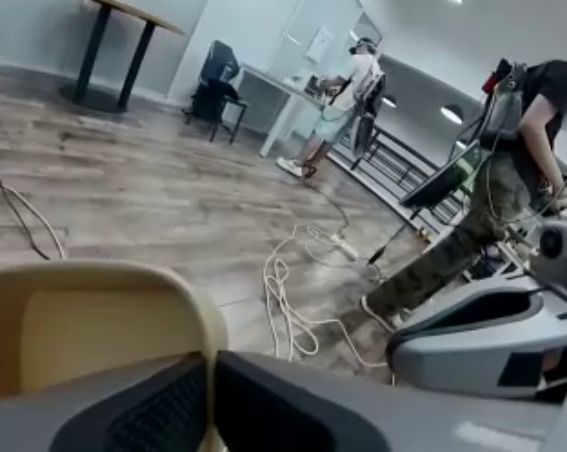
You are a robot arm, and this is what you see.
nearer the camera, pixel <415, 20> or pixel <333, 226>: Pixel <333, 226>.
pixel <233, 9> vs the container near <82, 333> depth delta: 7.8 ft.
3D dist pixel <0, 240> to the container near <82, 333>: 2.6 ft.
more distant of pixel <293, 238> / pixel <204, 89>: Pixel <204, 89>.
pixel <0, 240> depth (from camera): 1.7 ft.
lens-to-pixel <442, 276> distance: 4.3 ft.
